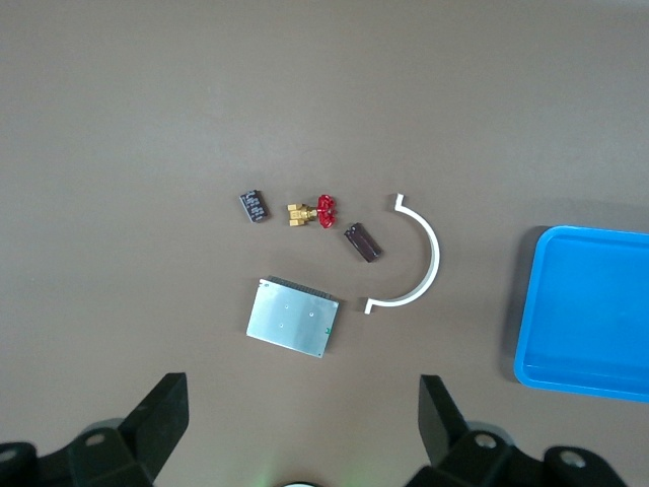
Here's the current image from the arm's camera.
What distance separates pixel [580, 253] from the camera? [centimeters] Reply in plain English.
=> It's about 61.6 cm away.
What distance separates pixel [619, 200] from the camera? [centimeters] Reply in plain English.
=> It's about 60.3 cm away.
What distance separates pixel [28, 326] from the camera? [centimeters] Reply in plain English.
=> It's about 70.7 cm away.
